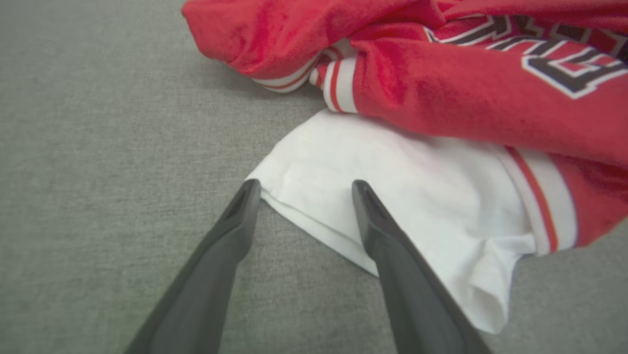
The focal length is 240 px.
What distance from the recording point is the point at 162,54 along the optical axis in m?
0.17

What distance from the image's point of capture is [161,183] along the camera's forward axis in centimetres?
11.5

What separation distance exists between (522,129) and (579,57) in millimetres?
44

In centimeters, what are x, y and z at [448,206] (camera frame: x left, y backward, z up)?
(-6.3, -11.3, -1.8)

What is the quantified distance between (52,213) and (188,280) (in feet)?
0.31

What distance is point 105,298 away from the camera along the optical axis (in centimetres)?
8.8

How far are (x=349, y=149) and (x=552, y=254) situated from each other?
119 millimetres

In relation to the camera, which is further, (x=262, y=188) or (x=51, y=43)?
(x=51, y=43)

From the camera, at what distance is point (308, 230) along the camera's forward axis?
110 mm

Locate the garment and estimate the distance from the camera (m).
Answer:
(466, 99), 0.101 m

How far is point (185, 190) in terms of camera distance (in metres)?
0.11

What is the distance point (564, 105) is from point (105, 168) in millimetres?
204

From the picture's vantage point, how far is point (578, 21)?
0.358ft

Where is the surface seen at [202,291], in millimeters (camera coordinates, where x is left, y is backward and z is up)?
(29, -60, -31)

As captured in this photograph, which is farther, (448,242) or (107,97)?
(107,97)

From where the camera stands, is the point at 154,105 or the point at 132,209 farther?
the point at 154,105

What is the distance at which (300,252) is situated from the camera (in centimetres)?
10.5

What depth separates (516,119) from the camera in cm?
9.6
